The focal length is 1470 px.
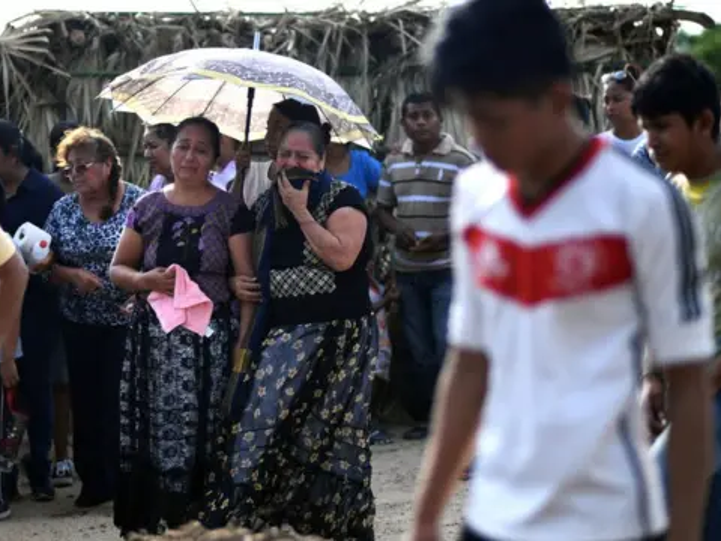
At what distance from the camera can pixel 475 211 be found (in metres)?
2.82

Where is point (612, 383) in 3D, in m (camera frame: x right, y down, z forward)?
(0.45, 0.20, 2.65)

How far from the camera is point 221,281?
6.72 m

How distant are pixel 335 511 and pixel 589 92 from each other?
5.29 meters

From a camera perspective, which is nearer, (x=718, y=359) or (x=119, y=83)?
(x=718, y=359)

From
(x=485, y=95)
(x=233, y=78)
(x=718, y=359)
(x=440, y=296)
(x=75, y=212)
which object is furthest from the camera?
(x=440, y=296)

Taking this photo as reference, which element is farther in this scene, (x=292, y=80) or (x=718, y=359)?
(x=292, y=80)

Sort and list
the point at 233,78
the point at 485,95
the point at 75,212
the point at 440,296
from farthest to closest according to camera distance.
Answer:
the point at 440,296 → the point at 75,212 → the point at 233,78 → the point at 485,95

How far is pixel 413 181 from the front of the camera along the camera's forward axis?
9.58 m

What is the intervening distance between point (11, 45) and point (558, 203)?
8091 millimetres

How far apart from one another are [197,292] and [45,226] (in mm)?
1584

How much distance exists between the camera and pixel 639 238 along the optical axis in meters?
2.60

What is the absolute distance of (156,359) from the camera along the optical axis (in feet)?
21.9

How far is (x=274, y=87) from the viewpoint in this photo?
645 centimetres

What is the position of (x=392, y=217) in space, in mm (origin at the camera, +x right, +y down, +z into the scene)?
(213, -352, 9684)

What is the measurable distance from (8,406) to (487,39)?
18.7ft

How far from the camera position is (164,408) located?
21.8ft

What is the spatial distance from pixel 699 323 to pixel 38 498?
608 centimetres

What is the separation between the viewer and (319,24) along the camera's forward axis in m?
10.6

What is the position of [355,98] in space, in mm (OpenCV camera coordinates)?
(-39, -1260, 10743)

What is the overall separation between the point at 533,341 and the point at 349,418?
3.94 m

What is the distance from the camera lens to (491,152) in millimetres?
2657
